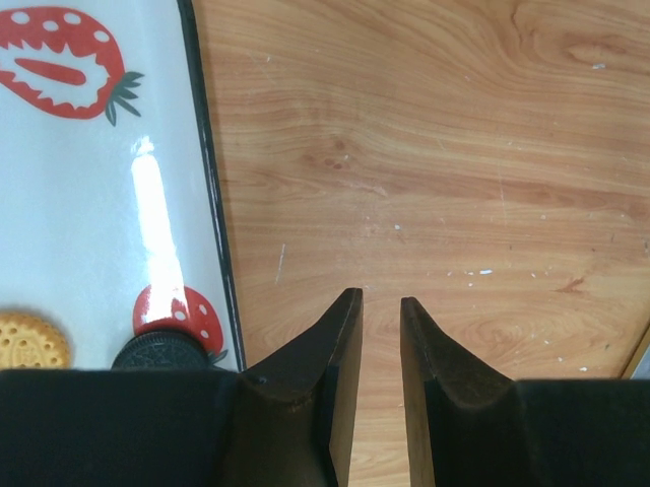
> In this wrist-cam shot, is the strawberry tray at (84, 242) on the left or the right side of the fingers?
left
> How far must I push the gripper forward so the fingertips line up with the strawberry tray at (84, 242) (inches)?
2.0in
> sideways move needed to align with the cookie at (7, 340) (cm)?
left: 17.1cm
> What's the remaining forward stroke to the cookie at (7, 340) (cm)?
1.0cm
